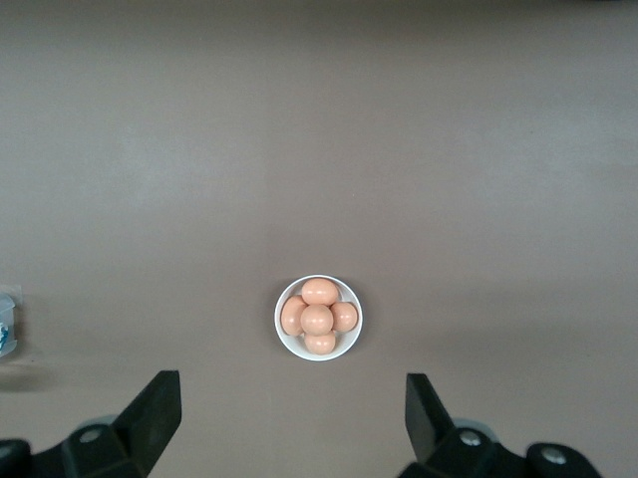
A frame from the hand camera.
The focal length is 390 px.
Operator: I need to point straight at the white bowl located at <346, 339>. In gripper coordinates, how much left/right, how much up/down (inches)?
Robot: Right: 1.9in, down: 4.7in.
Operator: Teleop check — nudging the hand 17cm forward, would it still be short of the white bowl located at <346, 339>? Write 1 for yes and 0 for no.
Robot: 1
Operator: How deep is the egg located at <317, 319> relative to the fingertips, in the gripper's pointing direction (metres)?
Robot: About 0.335m.
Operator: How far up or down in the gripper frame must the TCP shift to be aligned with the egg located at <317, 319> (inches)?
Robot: Down: 3.3in.
